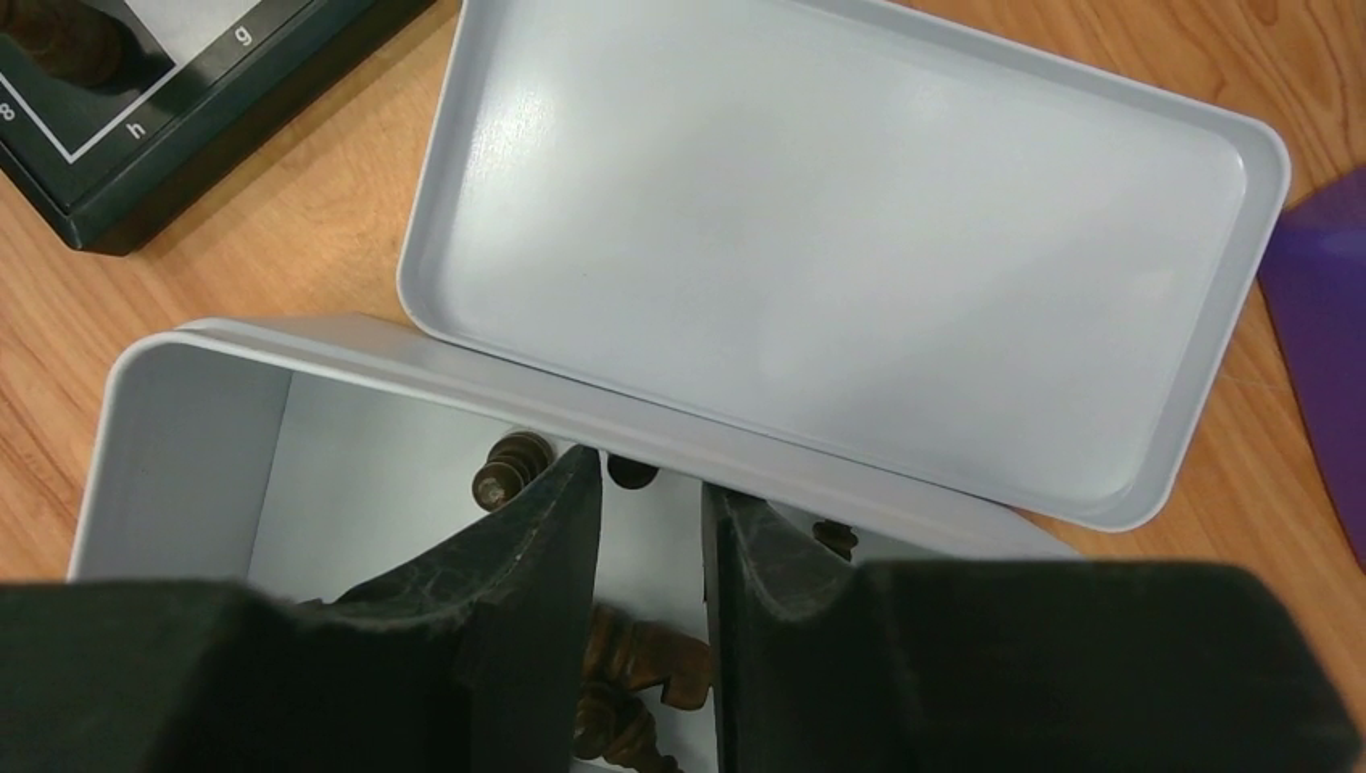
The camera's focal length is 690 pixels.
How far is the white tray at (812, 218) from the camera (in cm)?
16.5
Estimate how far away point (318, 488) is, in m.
0.174
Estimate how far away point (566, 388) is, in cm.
15.3
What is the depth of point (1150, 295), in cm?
16.9
